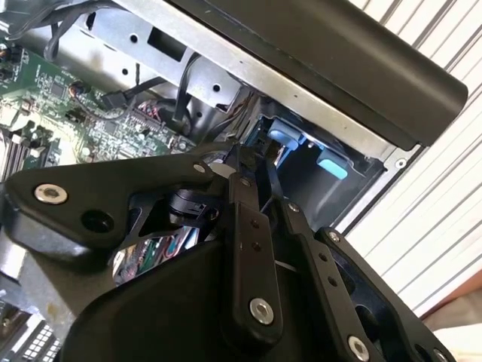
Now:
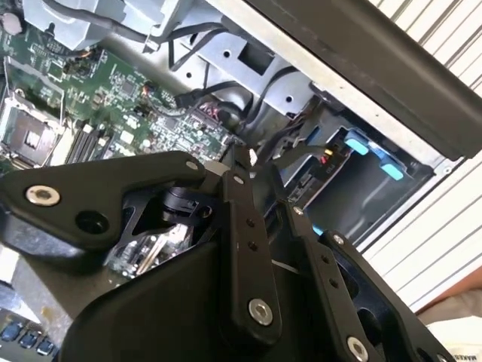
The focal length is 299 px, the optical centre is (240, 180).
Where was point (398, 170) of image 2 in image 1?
[340, 167]
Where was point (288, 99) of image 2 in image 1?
[216, 87]
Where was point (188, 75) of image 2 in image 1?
[124, 71]
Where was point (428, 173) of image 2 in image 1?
[380, 168]
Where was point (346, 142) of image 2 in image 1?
[269, 135]
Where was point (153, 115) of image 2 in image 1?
[89, 120]
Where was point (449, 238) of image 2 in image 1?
[444, 238]
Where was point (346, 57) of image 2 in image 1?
[240, 20]
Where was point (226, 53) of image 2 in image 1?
[133, 38]
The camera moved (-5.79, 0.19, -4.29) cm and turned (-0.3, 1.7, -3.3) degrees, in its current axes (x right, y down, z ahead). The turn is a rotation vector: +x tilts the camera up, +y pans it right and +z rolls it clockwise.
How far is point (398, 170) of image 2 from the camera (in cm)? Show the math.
Match in image 1: (340, 167)
Lens distortion: small
Without the rotation = (340, 167) rotated by (0.3, -1.7, 3.3) degrees = (331, 171)
Parallax in x = 331 − 398 = -67 px
Pixels from centre = 331 − 240 = 91 px
Depth = (focal length × move right − pixels from centre × move ahead) / parallax = (299 × (-5.79) − 91 × (-4.29)) / (-67) = (-1731.21 − (-390.39)) / (-67) = -1340.82 / (-67) = 20.0 cm
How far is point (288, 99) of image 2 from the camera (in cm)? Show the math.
Match in image 1: (216, 87)
Lens distortion: small
Without the rotation = (216, 87) rotated by (0.3, -1.7, 3.3) degrees = (212, 84)
Parallax in x = 212 − 288 = -76 px
Pixels from centre = 212 − 240 = -28 px
Depth = (focal length × move right − pixels from centre × move ahead) / parallax = (299 × (-5.79) − (-28) × (-4.29)) / (-76) = (-1731.21 − 120.12) / (-76) = -1851.33 / (-76) = 24.4 cm
